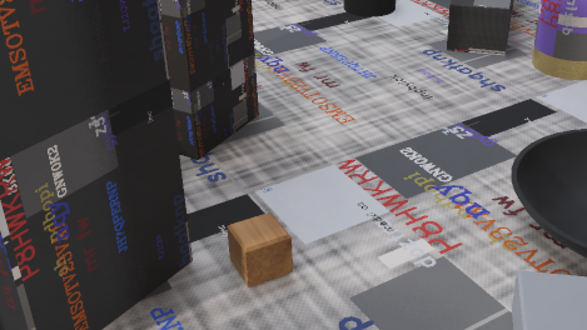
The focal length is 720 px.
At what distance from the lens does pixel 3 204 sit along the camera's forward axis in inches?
10.18

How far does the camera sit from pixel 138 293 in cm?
33.0

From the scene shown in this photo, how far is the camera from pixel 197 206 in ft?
1.297

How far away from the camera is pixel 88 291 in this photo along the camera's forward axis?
1.000 feet

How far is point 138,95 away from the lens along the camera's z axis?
0.962ft

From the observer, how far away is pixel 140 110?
0.974 feet

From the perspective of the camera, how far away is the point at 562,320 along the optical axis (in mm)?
278

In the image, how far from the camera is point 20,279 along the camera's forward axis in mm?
275

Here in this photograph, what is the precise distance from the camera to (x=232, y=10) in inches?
16.76
